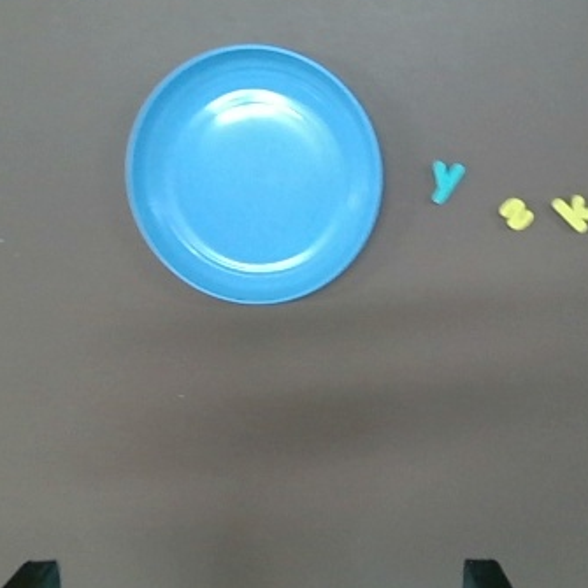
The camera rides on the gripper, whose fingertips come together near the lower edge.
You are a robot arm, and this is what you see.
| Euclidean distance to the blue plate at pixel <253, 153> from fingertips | 16.6 inches |
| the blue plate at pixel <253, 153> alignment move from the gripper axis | left: 1.3 inches / up: 6.3 inches |
